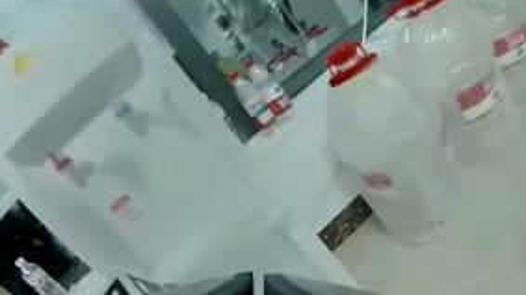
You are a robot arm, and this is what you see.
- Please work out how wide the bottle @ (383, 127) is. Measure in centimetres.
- 24.6cm
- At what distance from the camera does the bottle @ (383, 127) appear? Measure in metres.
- 0.572m
